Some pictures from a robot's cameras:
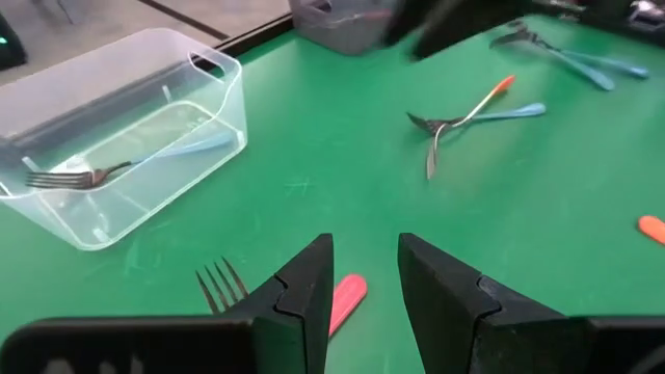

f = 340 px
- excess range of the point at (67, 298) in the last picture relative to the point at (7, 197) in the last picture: 4.3 cm
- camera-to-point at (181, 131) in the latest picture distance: 36.1 cm
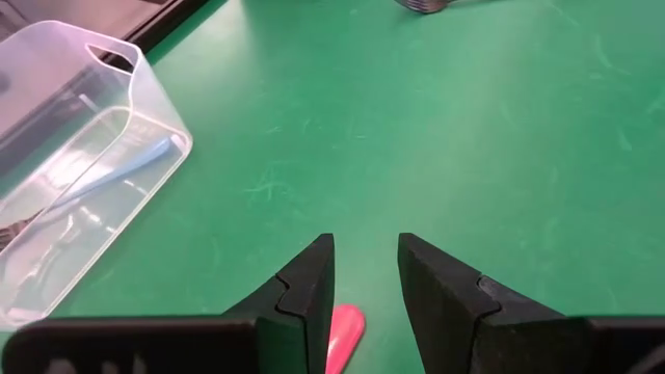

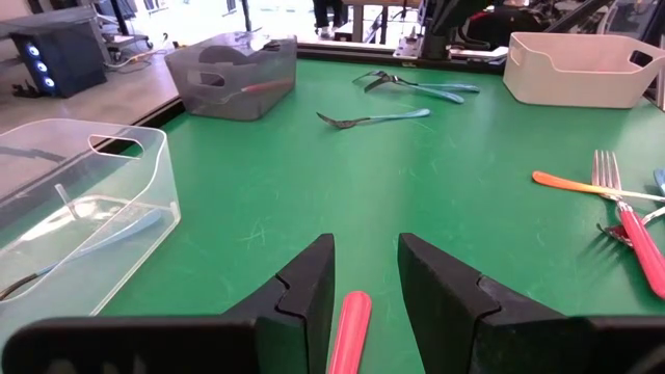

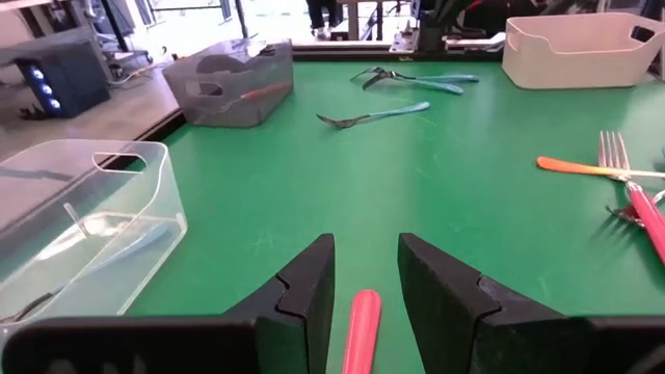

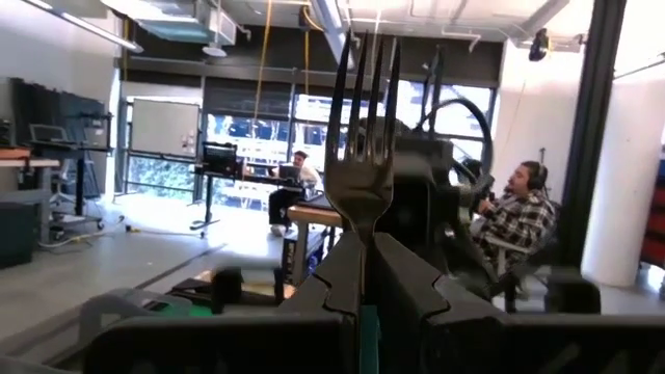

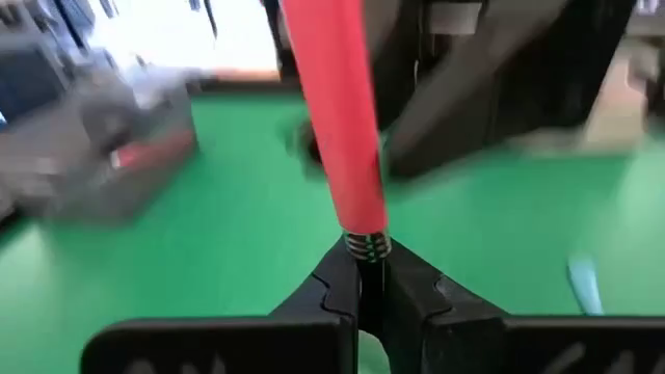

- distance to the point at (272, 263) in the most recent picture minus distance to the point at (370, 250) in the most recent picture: 20.0 cm
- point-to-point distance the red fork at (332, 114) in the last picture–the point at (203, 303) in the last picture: 24.1 cm
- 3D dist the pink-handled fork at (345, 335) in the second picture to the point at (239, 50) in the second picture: 28.9 cm
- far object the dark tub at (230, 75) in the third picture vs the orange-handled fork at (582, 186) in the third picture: the dark tub
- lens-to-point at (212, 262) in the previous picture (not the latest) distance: 320.6 cm
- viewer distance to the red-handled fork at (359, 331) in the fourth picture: 21.6 cm
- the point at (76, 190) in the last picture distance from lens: 33.7 cm
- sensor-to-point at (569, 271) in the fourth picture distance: 25.0 cm
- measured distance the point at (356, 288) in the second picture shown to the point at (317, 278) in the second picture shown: 13.1 cm
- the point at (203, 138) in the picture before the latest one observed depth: 474.0 cm
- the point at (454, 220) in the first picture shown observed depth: 29.4 cm
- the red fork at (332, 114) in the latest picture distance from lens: 6.7 cm
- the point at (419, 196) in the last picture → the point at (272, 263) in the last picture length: 15.6 cm
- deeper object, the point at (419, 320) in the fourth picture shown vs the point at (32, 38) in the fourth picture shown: the point at (32, 38) in the fourth picture shown
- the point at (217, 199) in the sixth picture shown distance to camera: 35.8 cm
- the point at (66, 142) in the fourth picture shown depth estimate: 30.3 cm
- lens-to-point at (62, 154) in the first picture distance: 33.6 cm
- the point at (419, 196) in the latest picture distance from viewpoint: 33.6 cm
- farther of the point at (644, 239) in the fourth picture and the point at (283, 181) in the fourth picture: the point at (283, 181) in the fourth picture
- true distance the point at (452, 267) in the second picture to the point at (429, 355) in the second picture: 2.3 cm
